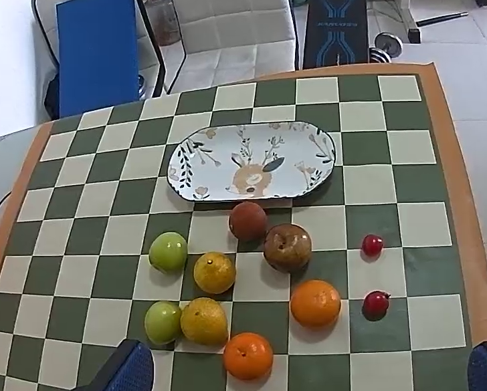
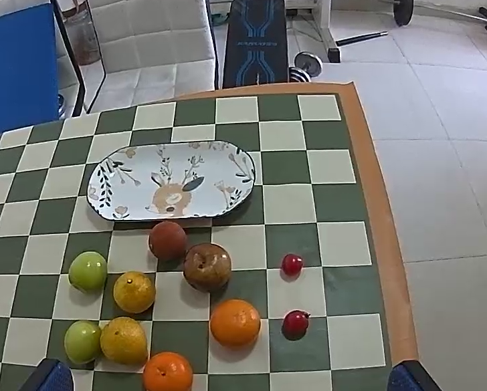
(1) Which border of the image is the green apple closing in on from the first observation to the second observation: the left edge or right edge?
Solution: Left edge.
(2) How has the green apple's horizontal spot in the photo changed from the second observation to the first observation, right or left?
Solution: Right.
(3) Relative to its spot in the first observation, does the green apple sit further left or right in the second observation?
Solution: Left.
